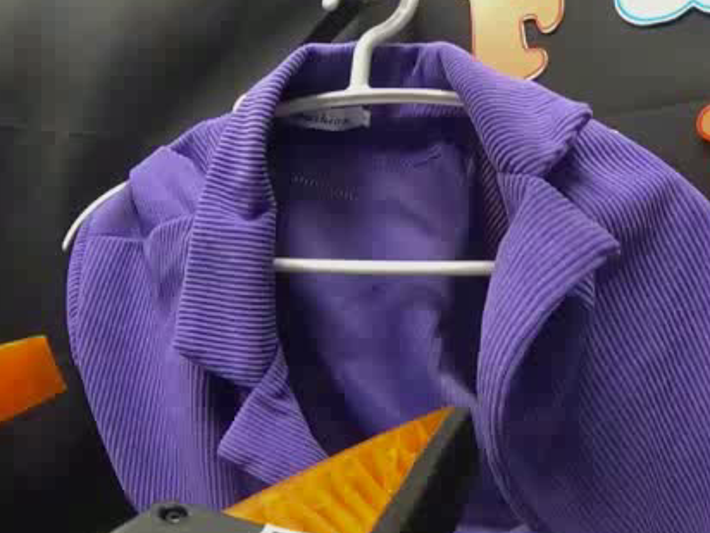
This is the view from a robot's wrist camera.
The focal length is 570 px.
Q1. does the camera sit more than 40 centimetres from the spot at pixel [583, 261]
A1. no

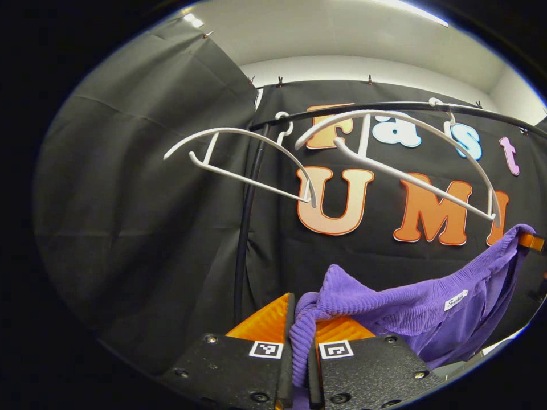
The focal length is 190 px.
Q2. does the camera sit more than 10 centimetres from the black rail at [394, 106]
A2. yes

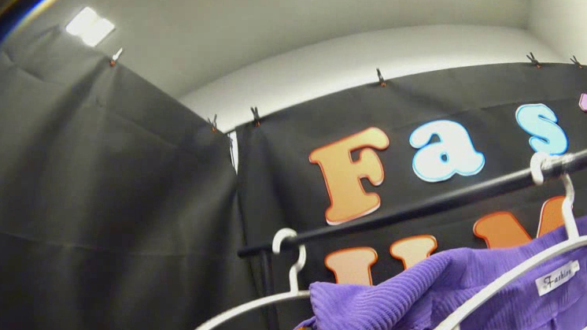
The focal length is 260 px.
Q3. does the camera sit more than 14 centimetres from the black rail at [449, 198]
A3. yes

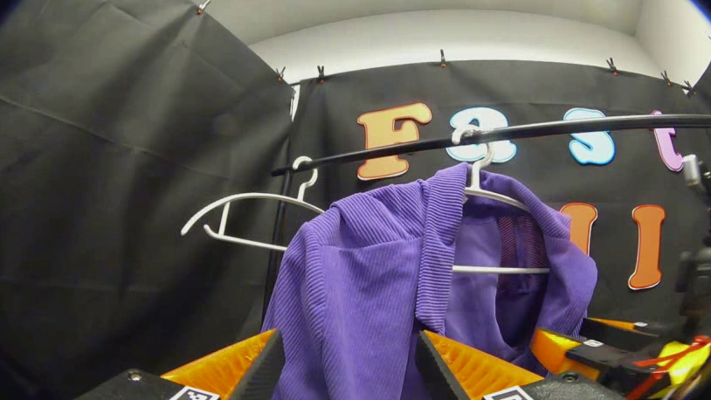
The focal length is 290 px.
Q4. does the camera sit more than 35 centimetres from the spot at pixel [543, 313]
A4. no

